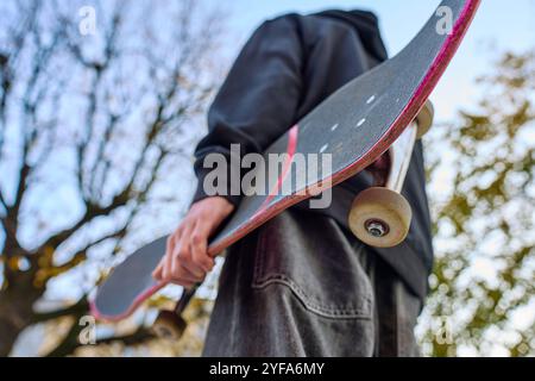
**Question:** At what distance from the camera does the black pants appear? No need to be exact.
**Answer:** 1.5 m

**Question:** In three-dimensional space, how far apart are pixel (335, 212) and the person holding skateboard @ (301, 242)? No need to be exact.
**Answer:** 0.1 m

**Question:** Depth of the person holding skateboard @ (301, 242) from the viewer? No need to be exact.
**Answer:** 1.5 m

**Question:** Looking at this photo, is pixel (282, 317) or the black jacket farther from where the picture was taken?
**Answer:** the black jacket

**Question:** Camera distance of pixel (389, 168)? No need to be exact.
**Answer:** 1.4 m

